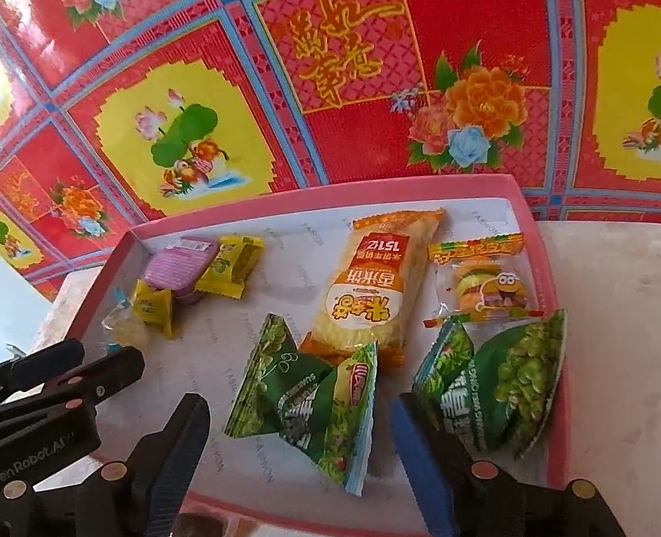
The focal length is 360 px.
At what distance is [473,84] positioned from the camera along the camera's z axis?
148 millimetres

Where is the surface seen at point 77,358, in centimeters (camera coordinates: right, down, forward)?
(-15.9, 5.3, 18.0)

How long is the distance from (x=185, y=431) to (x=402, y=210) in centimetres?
16.7

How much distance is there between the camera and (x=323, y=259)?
21.4 cm

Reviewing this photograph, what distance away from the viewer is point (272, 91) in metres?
0.168

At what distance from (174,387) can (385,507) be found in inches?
5.22

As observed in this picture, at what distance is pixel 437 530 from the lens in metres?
0.065

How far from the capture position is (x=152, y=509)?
0.189 feet

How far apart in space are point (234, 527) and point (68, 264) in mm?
337

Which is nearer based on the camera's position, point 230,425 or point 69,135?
point 230,425

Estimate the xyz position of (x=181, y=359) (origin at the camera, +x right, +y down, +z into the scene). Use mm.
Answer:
(-88, 53, 195)

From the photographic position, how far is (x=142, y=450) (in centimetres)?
7.3

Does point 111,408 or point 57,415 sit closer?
point 57,415

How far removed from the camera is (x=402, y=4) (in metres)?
0.124

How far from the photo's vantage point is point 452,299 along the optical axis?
0.151m

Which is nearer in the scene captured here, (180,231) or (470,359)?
(470,359)

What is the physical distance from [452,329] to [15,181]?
1.145ft
